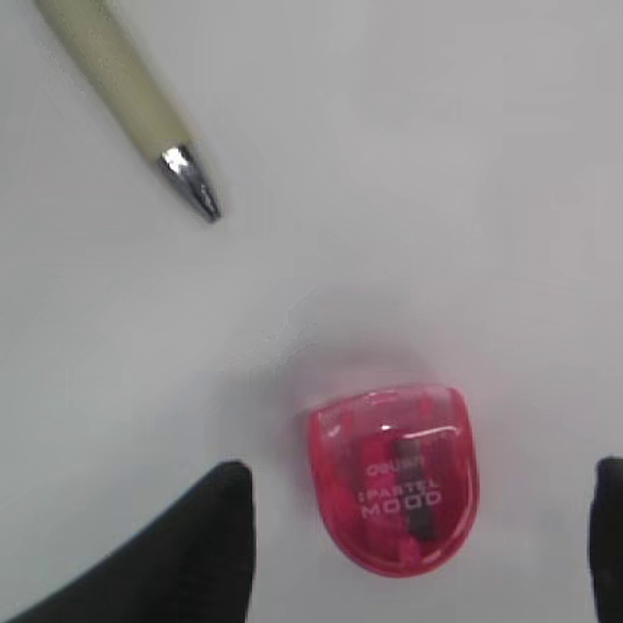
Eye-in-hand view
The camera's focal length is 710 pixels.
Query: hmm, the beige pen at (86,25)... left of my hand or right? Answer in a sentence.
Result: Measured against the claw, the beige pen at (86,25) lies left.
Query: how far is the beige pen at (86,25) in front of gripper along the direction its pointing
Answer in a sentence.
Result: The forward offset of the beige pen at (86,25) from the gripper's fingertips along the tool axis is 5.0 cm.
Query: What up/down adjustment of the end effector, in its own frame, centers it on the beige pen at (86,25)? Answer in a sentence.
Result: The TCP, moving up or down in the gripper's frame to center on the beige pen at (86,25), needs to go 7.7 cm up.
